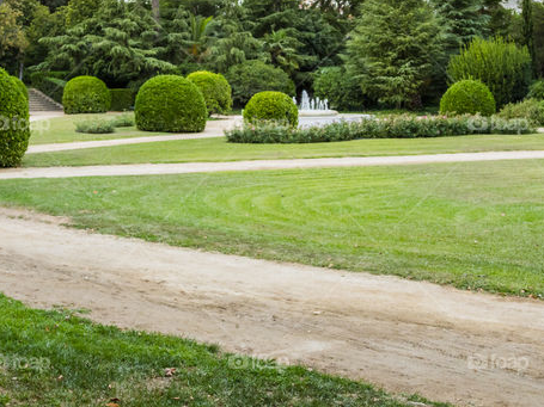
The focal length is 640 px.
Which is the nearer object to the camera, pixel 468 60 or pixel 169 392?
pixel 169 392

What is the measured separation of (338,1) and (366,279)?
3734 cm

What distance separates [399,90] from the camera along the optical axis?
102 ft

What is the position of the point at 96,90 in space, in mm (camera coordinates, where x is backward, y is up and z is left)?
(-31438, 5753, 8899)

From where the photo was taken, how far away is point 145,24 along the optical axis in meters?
34.4

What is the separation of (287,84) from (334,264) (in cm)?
2732

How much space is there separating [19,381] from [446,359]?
8.35 feet

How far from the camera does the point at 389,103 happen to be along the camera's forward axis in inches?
1285

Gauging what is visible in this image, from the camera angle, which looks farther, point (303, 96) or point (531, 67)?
point (303, 96)

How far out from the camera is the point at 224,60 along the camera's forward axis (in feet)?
108

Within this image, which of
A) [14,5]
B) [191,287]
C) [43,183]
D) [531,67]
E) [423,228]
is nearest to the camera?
[191,287]

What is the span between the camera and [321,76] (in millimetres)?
34677

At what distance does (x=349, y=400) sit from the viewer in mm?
3442

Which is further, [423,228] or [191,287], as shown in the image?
[423,228]

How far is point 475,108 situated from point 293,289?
21.2m

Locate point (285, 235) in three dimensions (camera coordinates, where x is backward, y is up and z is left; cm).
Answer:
(-745, -36, -14)

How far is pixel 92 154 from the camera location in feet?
48.6

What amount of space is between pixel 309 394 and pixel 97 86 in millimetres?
30388

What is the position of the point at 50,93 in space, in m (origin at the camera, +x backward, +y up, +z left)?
(-36.78, 6.54, 13.14)

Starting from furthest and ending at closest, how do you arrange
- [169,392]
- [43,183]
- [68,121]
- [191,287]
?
[68,121] > [43,183] > [191,287] > [169,392]

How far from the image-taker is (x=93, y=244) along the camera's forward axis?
6872mm

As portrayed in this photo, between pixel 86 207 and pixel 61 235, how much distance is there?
5.16ft

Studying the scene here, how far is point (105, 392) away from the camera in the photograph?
3380 millimetres
